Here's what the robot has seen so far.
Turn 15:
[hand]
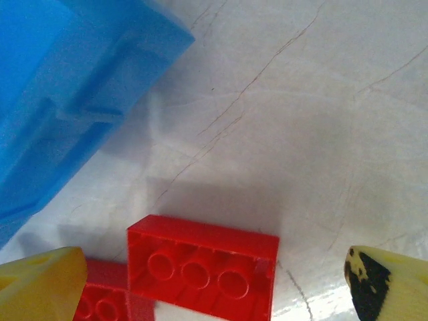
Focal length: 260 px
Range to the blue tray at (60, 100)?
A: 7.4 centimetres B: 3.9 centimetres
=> A
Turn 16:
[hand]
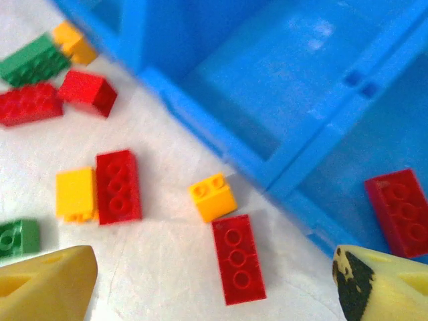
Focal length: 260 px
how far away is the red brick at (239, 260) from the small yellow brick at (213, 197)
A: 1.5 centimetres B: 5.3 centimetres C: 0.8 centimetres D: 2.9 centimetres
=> B
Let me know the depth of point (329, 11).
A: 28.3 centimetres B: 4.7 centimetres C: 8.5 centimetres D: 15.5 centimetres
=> A
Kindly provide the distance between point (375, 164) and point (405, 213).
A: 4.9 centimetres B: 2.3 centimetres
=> A
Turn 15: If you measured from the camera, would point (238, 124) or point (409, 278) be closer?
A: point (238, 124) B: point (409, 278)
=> B
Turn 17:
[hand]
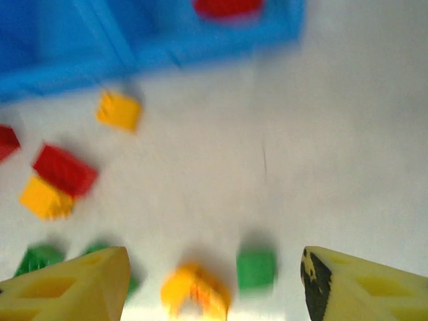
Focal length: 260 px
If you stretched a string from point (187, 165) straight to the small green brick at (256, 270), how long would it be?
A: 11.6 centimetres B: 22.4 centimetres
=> A
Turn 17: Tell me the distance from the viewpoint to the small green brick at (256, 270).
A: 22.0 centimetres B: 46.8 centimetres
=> A
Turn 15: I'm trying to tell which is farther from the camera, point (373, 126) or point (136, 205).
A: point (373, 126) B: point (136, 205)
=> B
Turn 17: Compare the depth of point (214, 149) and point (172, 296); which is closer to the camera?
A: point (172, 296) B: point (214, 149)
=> A
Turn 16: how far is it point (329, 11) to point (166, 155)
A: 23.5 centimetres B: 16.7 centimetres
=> A
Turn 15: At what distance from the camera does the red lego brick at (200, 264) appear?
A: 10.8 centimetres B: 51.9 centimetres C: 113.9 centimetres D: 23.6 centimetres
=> A
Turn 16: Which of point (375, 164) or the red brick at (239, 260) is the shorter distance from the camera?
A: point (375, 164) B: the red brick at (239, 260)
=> B
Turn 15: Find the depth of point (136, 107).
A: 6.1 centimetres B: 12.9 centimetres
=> B
